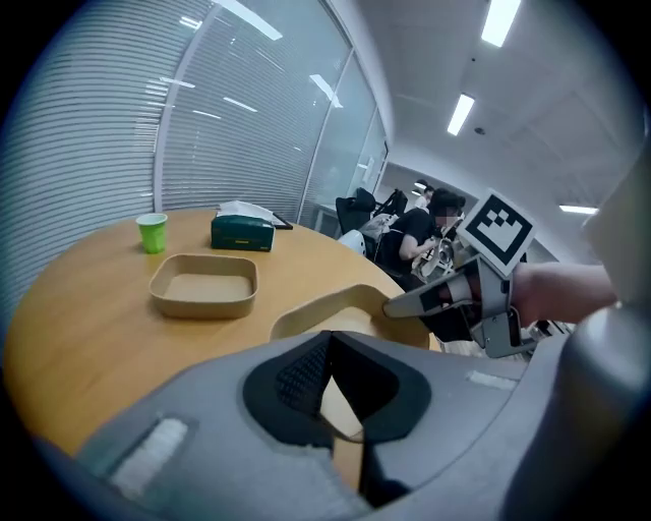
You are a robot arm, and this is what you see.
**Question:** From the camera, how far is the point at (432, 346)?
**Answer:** 26.2 cm

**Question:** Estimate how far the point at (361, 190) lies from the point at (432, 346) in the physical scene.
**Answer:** 111.2 cm

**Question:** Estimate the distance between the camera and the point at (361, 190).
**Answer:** 112.7 cm

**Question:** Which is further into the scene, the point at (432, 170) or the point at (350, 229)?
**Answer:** the point at (432, 170)

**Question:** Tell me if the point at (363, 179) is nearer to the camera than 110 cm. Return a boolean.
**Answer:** false

